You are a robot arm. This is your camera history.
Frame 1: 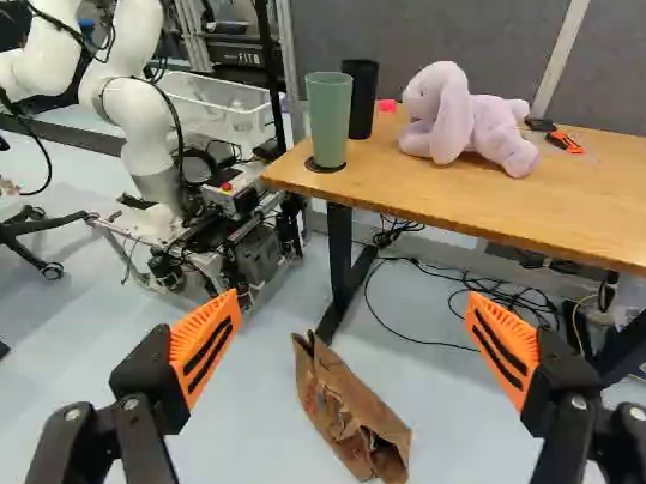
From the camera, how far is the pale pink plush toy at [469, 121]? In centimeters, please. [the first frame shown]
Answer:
53.1 centimeters.
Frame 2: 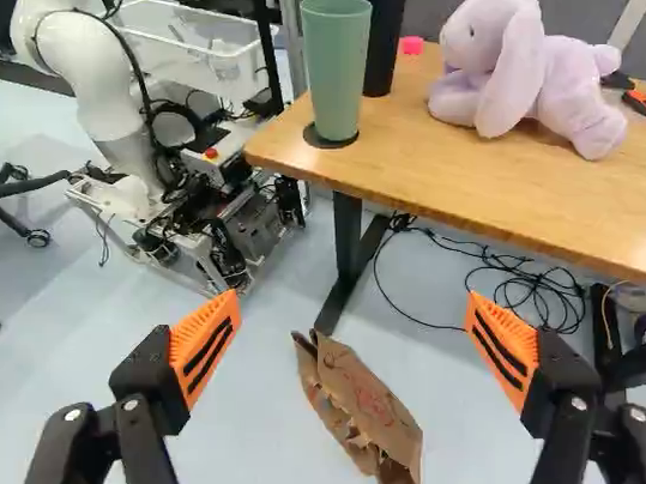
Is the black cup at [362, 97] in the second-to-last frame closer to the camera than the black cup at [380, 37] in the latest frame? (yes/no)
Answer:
No.
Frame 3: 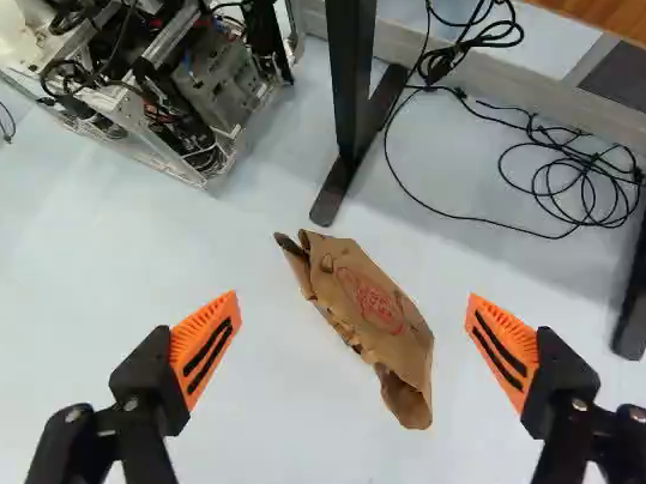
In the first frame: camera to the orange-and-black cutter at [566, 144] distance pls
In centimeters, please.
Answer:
63.6 centimeters.
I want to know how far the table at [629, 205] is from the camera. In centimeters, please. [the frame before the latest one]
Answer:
32.9 centimeters.
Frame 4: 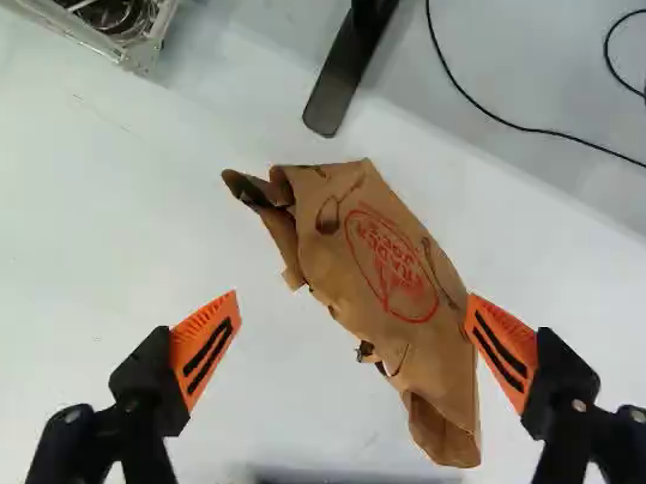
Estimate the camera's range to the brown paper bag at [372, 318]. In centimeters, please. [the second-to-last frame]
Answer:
52.5 centimeters.
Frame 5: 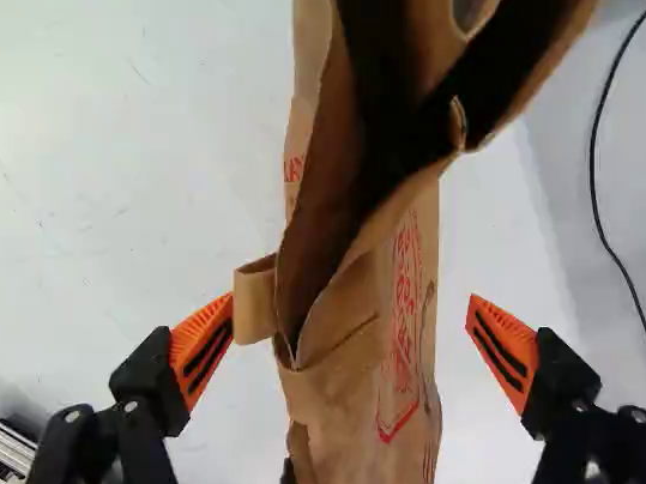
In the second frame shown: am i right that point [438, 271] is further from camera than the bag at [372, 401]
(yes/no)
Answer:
Yes.
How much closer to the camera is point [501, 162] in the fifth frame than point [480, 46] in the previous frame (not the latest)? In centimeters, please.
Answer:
14.3 centimeters.
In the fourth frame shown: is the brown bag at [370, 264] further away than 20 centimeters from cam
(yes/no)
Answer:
Yes.
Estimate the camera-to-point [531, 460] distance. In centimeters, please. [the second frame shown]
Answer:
70.8 centimeters.
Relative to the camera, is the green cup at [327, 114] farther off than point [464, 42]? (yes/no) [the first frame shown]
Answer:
No.
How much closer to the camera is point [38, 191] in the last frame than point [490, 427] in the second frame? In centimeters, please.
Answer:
39.3 centimeters.
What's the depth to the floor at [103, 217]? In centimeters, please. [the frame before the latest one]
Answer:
61.6 centimeters.
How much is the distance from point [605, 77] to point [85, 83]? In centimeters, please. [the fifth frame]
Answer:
63.2 centimeters.
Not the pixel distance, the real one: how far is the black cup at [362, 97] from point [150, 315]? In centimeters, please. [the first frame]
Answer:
116.4 centimeters.
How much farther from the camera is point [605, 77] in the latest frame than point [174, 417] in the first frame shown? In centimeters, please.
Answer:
20.2 centimeters.
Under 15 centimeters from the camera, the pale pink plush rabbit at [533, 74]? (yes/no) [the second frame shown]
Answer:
No.
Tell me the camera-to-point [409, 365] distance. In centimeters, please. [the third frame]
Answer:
46.8 centimeters.
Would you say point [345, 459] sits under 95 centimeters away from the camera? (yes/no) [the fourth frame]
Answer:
Yes.
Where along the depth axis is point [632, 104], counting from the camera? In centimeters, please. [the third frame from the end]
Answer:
67.3 centimeters.
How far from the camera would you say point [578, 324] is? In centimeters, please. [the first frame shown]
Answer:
99.6 centimeters.
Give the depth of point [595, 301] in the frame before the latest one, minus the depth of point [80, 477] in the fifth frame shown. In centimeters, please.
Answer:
42.9 centimeters.
